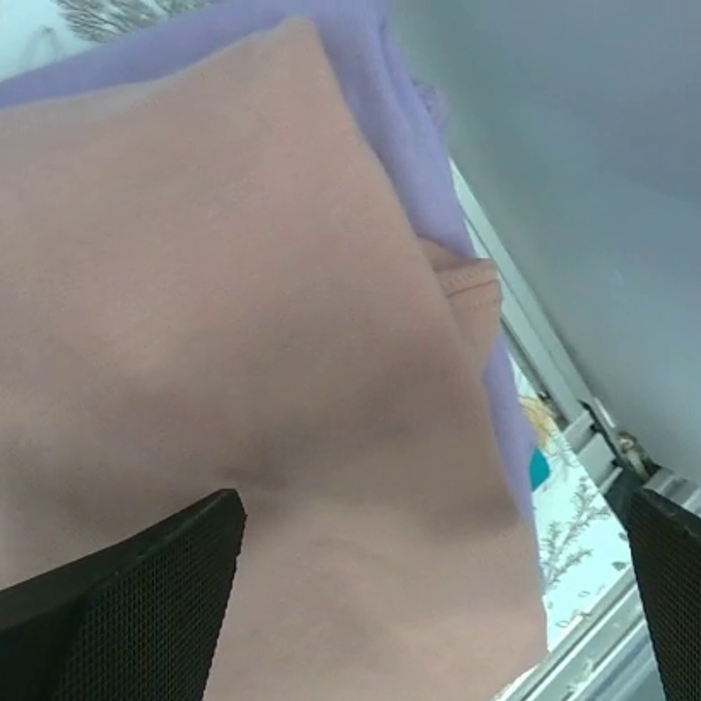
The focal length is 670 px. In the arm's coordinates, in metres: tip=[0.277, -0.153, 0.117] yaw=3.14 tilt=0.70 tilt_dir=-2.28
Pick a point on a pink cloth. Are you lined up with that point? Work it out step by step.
Pink cloth: at (88, 385)
Where the gripper would land if lowered straight down: (372, 449)
Gap right in the image ~ -0.063 m
Gap up in the image ~ 0.024 m
Image right, in the arm's axes = (cos(yaw), sin(yaw)) = (cos(3.14), sin(3.14)) = (-1.000, 0.002)
Image up, in the arm's axes = (-sin(yaw), cos(yaw)) = (-0.002, -1.000)
Move = gap right * image right + gap up * image up = -0.063 * (-1.000, 0.002) + 0.024 * (-0.002, -1.000) = (0.063, -0.024) m
New position = tip + move = (0.277, -0.153) + (0.063, -0.024) = (0.340, -0.177) m
Length of the move = sqrt(0.063**2 + (-0.024)**2) = 0.067 m
Lined up (within 0.02 m)? 0.067 >= 0.02, so no
